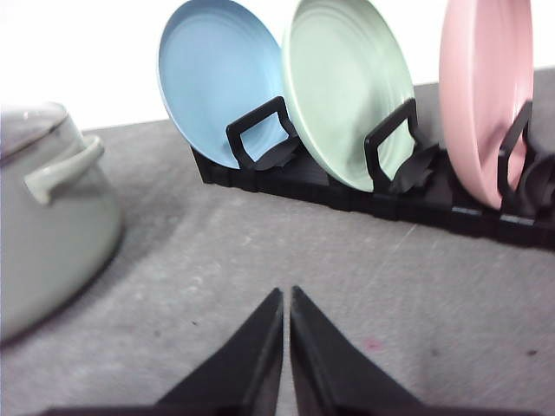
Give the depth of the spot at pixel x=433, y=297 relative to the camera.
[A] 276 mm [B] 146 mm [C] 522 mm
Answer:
[A] 276 mm
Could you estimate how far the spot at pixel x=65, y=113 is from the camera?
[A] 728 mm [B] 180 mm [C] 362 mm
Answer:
[C] 362 mm
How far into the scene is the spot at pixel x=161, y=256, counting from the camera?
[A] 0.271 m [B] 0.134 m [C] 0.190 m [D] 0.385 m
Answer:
[D] 0.385 m
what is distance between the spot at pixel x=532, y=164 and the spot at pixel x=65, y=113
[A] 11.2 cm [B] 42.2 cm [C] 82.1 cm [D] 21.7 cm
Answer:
[B] 42.2 cm
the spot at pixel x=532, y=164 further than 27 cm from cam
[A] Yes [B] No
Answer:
[A] Yes
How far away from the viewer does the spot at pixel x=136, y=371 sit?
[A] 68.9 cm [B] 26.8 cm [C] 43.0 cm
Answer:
[B] 26.8 cm
